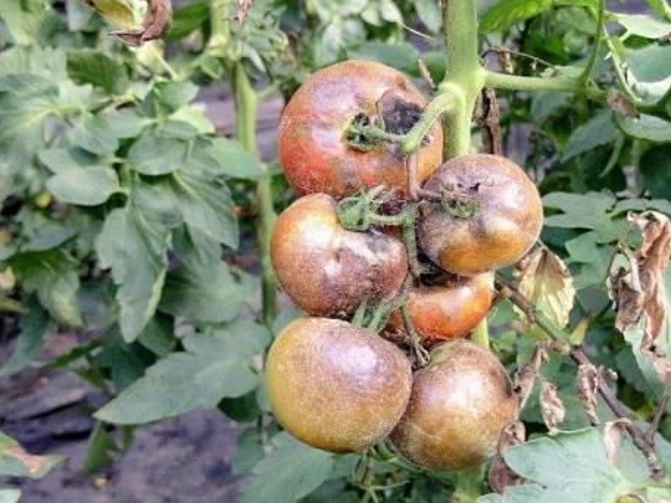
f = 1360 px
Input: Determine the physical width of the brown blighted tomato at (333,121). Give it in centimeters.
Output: 7.0
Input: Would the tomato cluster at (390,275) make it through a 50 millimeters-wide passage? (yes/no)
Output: No
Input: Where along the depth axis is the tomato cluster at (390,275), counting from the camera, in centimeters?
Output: 60.1
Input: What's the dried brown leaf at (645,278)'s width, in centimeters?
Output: 2.5
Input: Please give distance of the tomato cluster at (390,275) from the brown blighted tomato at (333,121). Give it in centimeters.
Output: 7.7
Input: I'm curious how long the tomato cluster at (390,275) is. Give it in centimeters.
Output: 17.9
